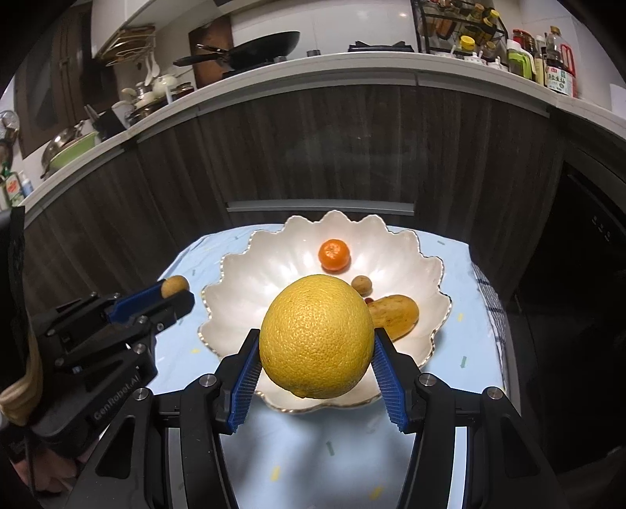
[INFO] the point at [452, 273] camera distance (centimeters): 31.3
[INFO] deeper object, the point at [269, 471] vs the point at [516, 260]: point at [516, 260]
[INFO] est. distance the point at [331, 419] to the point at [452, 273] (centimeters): 25.5
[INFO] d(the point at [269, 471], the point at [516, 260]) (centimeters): 81.4
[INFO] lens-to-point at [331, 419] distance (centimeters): 20.9
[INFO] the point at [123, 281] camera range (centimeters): 71.5
